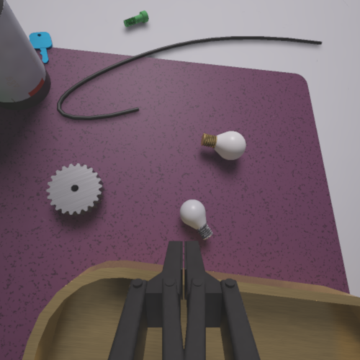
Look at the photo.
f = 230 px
Operator: Please report the up or down distance, in the wrist camera image, between the gripper's pointing line and the key. Round it.
Robot: 15 centimeters up
Operator: The bulb at pixel (x=195, y=217): nearer than 5 centimeters to the end effector's fingertips? (Y/N)
Robot: N
Operator: Shift the hand to face the gear: how much over and up or down? Round it.
Robot: 10 centimeters left, then 2 centimeters up
